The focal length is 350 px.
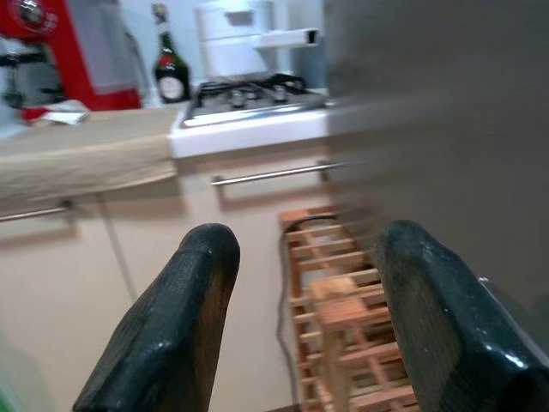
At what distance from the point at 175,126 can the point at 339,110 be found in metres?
0.281

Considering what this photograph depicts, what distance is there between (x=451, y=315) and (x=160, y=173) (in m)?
0.530

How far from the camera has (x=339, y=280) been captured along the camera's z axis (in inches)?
16.91

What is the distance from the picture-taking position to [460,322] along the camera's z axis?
61 millimetres

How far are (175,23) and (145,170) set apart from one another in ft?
1.931

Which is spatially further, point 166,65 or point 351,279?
point 166,65

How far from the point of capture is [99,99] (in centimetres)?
82.8

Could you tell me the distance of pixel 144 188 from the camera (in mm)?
571

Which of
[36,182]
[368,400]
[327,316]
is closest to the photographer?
[368,400]

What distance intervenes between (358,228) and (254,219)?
0.671 feet

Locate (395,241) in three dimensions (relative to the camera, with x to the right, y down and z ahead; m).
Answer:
(0.030, 0.009, 0.090)

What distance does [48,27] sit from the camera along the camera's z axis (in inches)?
29.61

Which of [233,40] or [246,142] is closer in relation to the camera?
[246,142]

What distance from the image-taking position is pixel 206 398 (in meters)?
0.071

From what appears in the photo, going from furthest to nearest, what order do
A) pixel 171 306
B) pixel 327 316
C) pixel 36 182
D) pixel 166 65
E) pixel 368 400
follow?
pixel 166 65 > pixel 36 182 > pixel 327 316 > pixel 368 400 > pixel 171 306

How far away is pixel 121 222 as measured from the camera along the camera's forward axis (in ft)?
1.934

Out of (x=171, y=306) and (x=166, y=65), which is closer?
(x=171, y=306)

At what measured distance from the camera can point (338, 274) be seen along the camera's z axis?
47.5 centimetres

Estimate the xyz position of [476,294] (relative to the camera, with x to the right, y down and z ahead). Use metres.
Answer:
(0.037, 0.017, 0.065)

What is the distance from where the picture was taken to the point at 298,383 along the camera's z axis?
844mm

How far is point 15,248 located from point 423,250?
2.259 feet

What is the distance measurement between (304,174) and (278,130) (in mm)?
97

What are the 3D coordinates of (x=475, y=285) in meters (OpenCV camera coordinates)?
(0.039, 0.015, 0.067)
